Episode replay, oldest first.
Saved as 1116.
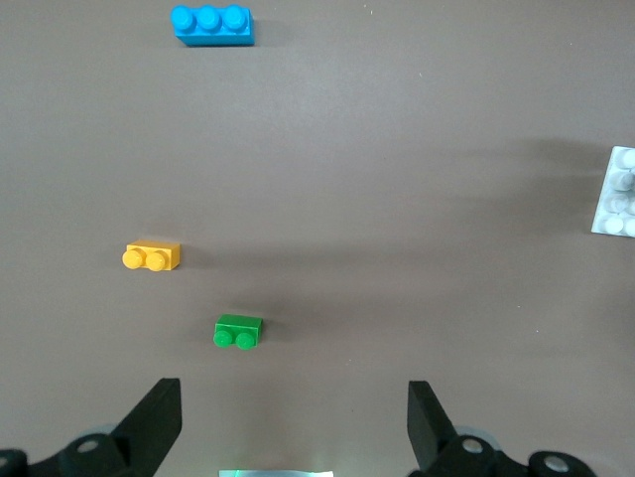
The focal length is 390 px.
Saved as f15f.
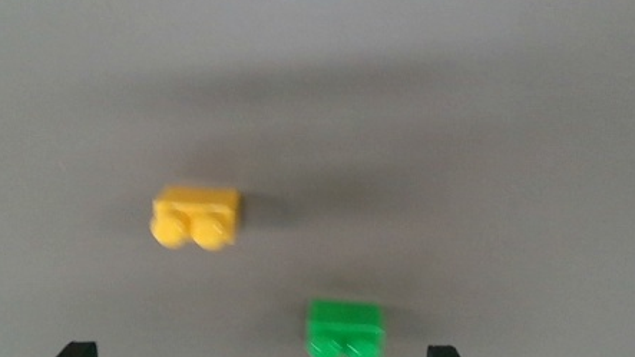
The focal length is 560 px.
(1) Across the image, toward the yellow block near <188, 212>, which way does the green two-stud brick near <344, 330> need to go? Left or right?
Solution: left
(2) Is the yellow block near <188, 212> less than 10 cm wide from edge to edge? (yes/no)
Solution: yes
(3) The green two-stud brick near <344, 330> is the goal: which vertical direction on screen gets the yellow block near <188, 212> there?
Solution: down
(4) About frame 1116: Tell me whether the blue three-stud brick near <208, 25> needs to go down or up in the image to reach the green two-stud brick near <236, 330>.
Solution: down
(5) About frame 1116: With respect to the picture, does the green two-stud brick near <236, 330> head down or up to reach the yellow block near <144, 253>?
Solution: up
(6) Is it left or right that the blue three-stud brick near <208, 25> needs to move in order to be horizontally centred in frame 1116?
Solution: right
